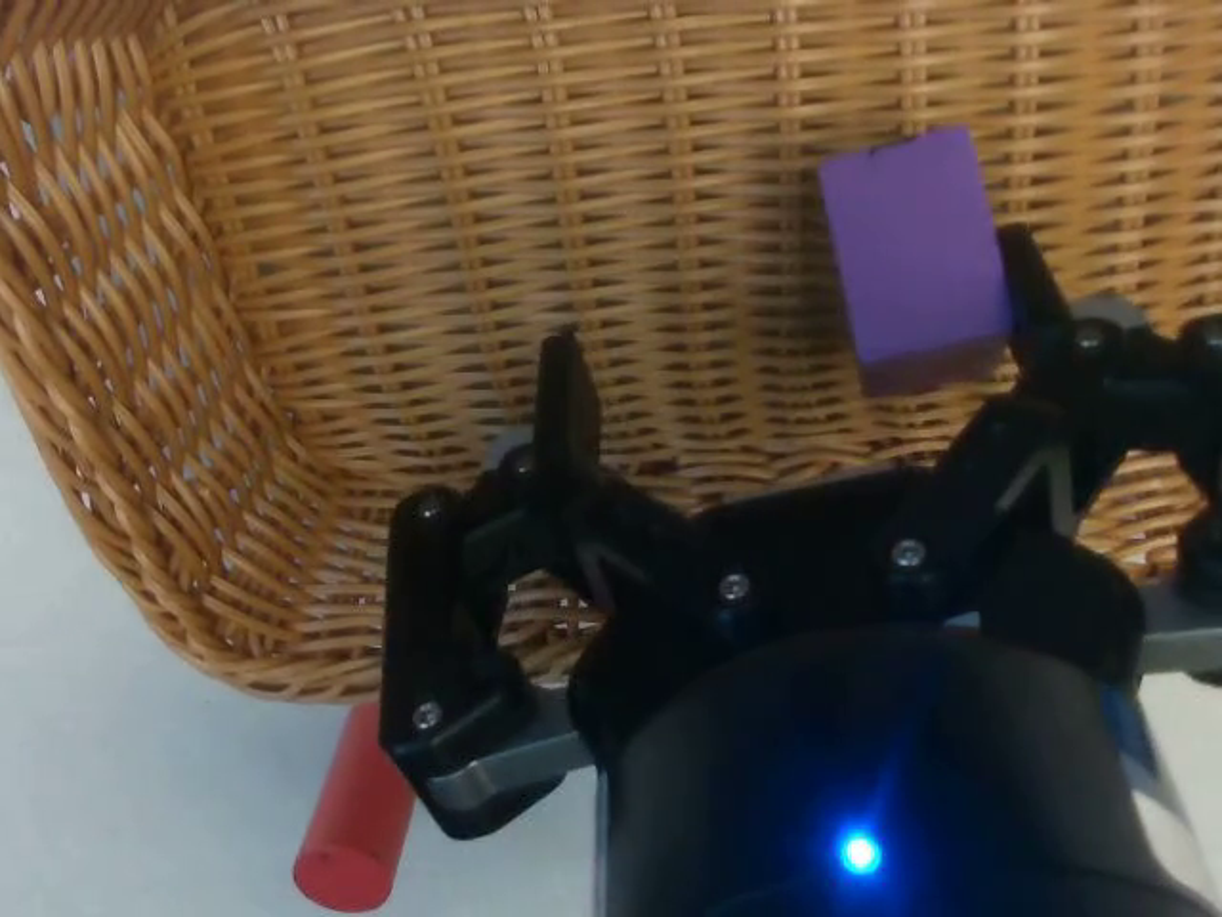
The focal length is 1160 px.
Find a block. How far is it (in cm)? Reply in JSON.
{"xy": [909, 218], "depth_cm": 21.5}
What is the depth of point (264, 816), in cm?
40.9
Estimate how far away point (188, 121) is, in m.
0.264
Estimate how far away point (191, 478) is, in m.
0.283
